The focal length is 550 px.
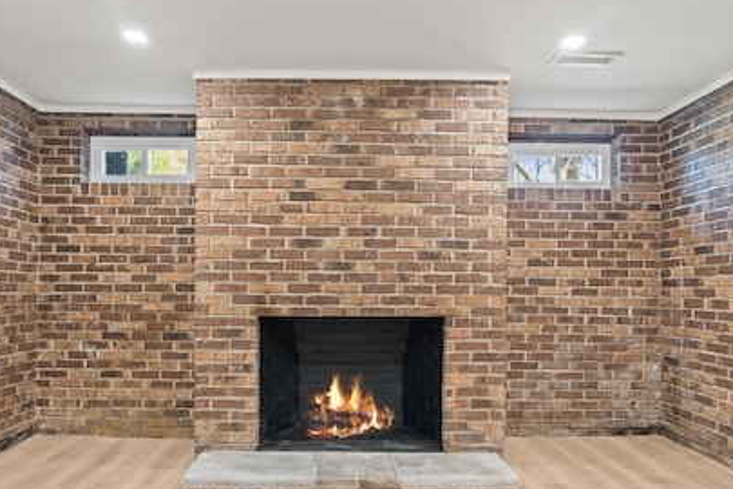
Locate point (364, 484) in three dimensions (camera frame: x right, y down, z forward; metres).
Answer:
(-0.01, 1.36, 3.02)

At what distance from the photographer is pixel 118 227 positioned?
4.36 metres

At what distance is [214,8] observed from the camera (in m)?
2.92

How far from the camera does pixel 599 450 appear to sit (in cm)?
402

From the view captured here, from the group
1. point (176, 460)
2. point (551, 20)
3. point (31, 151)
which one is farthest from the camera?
point (31, 151)

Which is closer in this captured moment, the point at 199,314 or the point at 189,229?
the point at 199,314

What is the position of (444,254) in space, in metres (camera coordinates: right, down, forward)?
(0.51, 0.08, 3.70)

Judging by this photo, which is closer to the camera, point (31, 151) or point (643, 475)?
point (643, 475)

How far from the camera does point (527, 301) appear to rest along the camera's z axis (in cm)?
450

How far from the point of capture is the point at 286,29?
3.15 metres

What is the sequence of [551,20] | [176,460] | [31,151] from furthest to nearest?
[31,151]
[176,460]
[551,20]

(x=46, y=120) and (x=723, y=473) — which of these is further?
(x=46, y=120)

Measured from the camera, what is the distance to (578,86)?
4.05 meters

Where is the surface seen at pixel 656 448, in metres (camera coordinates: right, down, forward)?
(2.17, 1.53, 4.07)

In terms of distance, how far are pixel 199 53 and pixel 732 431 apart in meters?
4.20

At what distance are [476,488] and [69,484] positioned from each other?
7.95 feet

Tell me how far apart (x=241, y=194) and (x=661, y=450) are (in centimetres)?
356

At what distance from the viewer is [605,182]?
4771 mm

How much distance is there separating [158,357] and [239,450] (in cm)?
122

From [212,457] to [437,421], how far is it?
4.95 feet

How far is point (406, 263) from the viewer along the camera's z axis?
3.68 m

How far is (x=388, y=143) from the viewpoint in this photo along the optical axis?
3736 millimetres

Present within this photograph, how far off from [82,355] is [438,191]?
10.0 feet
